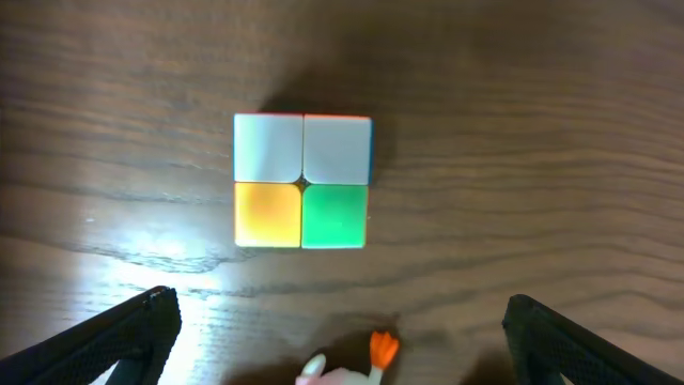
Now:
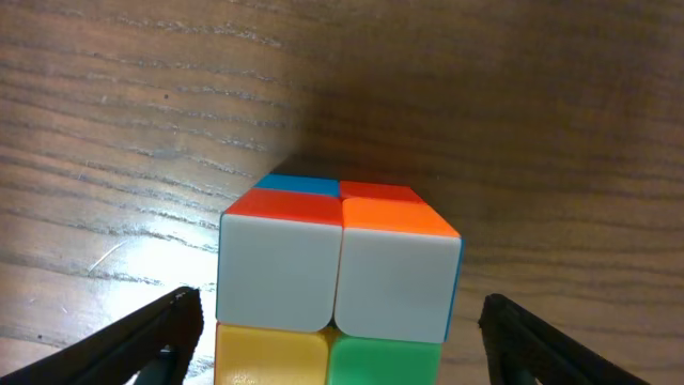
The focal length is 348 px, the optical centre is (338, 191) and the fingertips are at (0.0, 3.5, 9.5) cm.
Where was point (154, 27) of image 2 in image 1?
[169, 16]
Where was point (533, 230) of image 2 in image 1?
[438, 144]
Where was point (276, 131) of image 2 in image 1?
[257, 85]
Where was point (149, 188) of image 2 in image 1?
[171, 131]
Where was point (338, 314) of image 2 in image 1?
[305, 170]
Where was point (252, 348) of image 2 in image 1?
[256, 195]
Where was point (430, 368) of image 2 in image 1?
[360, 200]
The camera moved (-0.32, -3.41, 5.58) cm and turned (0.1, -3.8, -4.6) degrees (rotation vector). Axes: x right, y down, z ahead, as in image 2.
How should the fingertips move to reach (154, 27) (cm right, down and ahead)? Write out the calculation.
Same point in image 1: (169, 16)
Lens distortion: small
Without the rotation = (169, 16) rotated by (-0.1, 3.8, 4.6) degrees = (211, 10)
Parallax in x = 211 - 154 = 57 px
Pixels from centre = 211 - 338 = -127 px
Depth = (focal length * move right - pixels from centre * move ahead) / parallax = (348 * (-0.32) - (-127) * 5.58) / 57 = (-111.36 - (-708.66)) / 57 = 597.3 / 57 = 10.5 cm
Right of the camera = (x - centre x) * depth / focal length = (154 - 338) * 10.5 / 348 = -5.6 cm
Down from the camera = (y - centre y) * depth / focal length = (27 - 191) * 10.5 / 348 = -4.9 cm
From the fingertips = (right, down, depth) - fingertips = (-5.6, -4.9, 10.5) - (0.0, 3.5, 9.5) = (-5.6, -8.4, 1.0) cm
Between the fingers? no
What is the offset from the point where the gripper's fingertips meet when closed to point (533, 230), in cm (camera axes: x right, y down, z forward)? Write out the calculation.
Same point in image 1: (438, 144)
Lens distortion: small
Without the rotation = (438, 144) rotated by (-0.1, 3.8, 4.6) degrees = (467, 153)
Parallax in y = 153 - 230 = -77 px
Pixels from centre = 153 - 191 = -38 px
Depth = (focal length * move down - pixels from centre * move ahead) / parallax = (348 * (-3.41) - (-38) * 5.58) / (-77) = (-1186.68 - (-212.04)) / (-77) = -974.64 / (-77) = 12.7 cm
Right of the camera = (x - centre x) * depth / focal length = (533 - 338) * 12.7 / 348 = 7.1 cm
Down from the camera = (y - centre y) * depth / focal length = (230 - 191) * 12.7 / 348 = 1.4 cm
From the fingertips = (right, down, depth) - fingertips = (7.1, 1.4, 12.7) - (0.0, 3.5, 9.5) = (7.1, -2.1, 3.2) cm
Between the fingers? no
